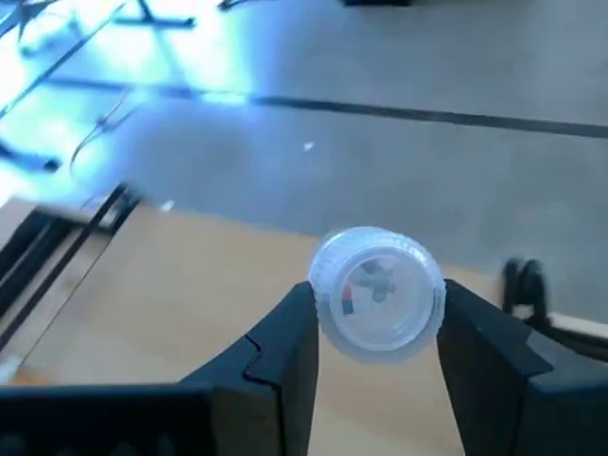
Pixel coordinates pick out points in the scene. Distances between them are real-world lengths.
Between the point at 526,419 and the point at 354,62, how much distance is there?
8.051 ft

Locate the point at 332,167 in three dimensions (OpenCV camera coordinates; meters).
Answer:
(0.134, -0.273, 1.863)

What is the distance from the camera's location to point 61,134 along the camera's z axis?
253.9 cm

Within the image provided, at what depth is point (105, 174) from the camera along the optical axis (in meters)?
2.223

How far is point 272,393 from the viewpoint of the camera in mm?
59

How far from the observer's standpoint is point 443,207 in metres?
1.586

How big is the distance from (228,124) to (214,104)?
22.8 centimetres

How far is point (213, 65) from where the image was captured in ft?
8.589

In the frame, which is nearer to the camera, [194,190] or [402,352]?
[402,352]

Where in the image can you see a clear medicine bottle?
(375, 290)

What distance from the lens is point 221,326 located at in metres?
0.371

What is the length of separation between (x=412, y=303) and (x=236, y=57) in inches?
109.45

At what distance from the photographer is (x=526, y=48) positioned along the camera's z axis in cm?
203.9

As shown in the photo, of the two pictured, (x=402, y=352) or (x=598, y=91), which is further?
(x=598, y=91)

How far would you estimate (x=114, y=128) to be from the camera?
244.9 cm

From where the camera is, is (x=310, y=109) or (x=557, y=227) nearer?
(x=557, y=227)

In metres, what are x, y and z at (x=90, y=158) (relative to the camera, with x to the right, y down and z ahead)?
(-1.150, -0.375, 2.328)

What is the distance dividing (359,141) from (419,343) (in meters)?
1.892
